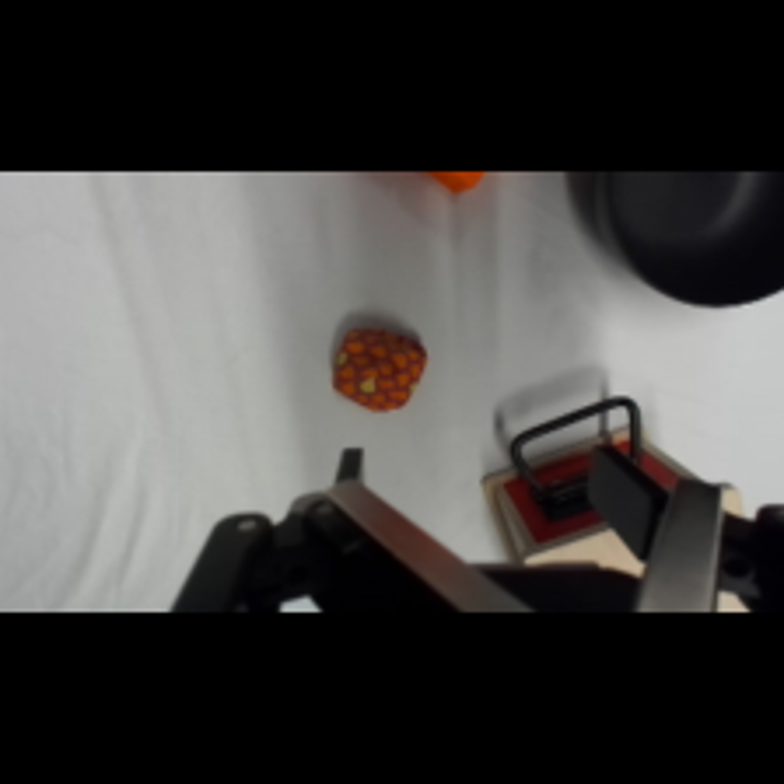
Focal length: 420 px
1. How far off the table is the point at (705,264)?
Around 20 millimeters.
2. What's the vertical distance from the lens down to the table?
Around 338 millimeters.
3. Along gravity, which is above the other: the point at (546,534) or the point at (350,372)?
The point at (546,534).
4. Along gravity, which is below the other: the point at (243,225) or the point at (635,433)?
The point at (243,225).
